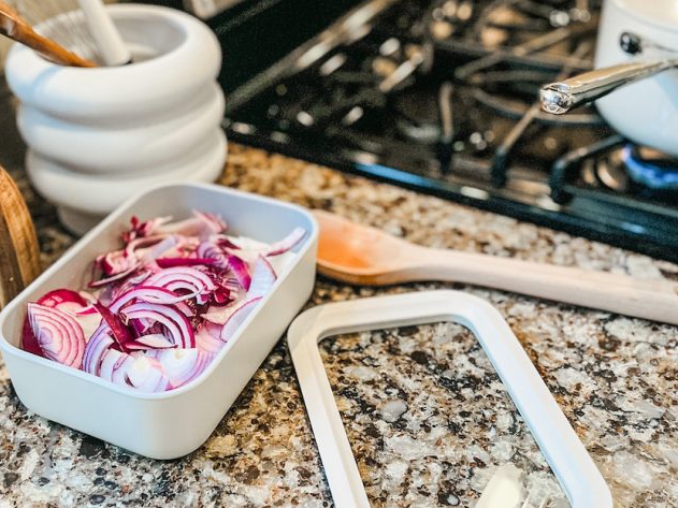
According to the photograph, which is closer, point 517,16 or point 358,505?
point 358,505

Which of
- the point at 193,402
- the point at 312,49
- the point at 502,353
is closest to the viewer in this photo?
the point at 193,402

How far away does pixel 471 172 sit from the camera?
0.79m

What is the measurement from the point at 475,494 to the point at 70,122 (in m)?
0.41

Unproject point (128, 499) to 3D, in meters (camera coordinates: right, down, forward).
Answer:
(-0.13, 0.15, 0.51)

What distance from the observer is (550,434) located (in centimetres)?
56

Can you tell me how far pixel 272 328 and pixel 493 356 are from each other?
0.16 metres

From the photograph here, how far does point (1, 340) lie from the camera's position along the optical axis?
1.67 feet

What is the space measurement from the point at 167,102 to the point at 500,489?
0.38m

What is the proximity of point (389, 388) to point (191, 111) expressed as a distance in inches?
11.3

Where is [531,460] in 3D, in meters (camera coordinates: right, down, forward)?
(0.12, 0.13, 0.55)

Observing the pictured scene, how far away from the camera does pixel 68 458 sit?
53 centimetres

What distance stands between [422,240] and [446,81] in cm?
32

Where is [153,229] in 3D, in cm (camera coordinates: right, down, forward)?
(-15, -2, 65)

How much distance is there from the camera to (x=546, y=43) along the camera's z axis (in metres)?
1.03

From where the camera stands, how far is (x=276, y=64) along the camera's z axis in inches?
38.8

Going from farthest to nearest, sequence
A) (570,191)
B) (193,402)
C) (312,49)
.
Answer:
(312,49) → (570,191) → (193,402)

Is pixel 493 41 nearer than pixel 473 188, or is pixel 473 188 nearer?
pixel 473 188

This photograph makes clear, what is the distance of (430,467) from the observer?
54 centimetres

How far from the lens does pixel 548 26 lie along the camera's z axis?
1.10 meters

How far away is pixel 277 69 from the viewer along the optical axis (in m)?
0.97

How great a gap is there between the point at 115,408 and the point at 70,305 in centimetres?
9

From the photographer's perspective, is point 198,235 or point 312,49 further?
point 312,49
